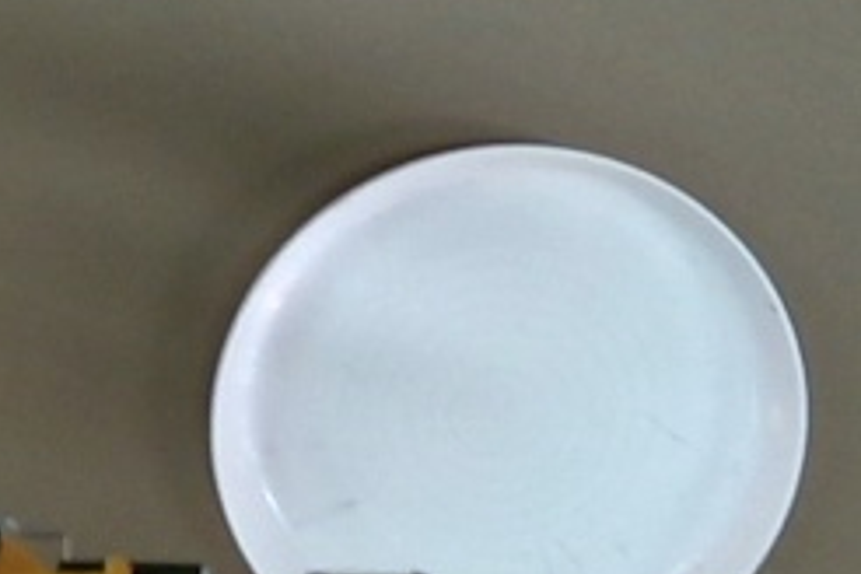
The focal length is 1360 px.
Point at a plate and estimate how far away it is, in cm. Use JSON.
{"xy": [516, 383], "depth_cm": 43.8}
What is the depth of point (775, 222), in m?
0.42
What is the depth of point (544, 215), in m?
0.42
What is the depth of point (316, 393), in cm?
44.1
